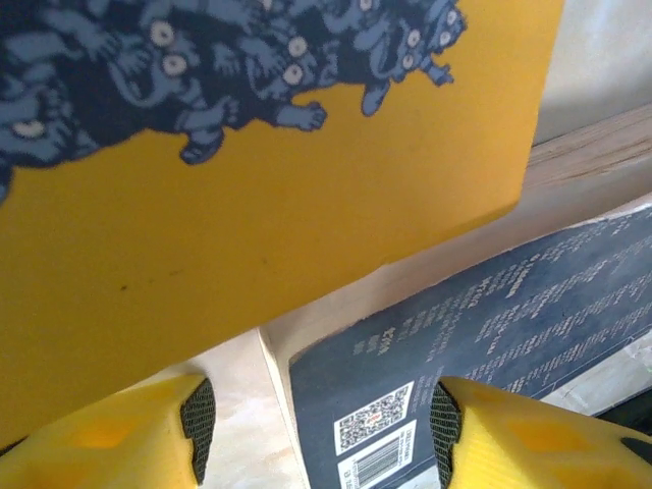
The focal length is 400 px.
The distance between the lens and the spot at pixel (612,50) is 9.3 cm.
Comparing the spot at pixel (447,285) and the spot at pixel (511,386), the more distant object is the spot at pixel (511,386).
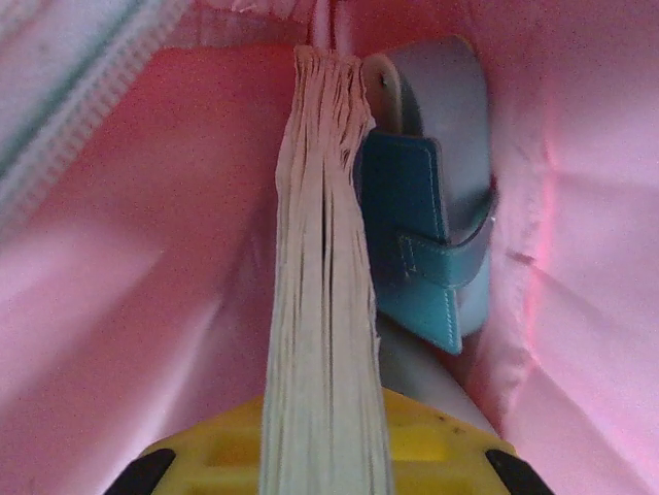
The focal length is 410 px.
The distance between the lens and the spot at pixel (391,399) is 8.0 cm.
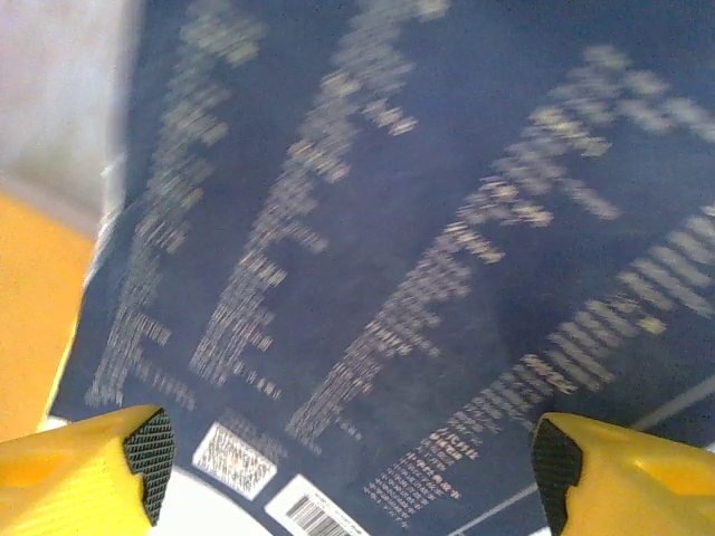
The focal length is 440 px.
The distance between the lens and the spot at pixel (381,92) is 8.9 cm.
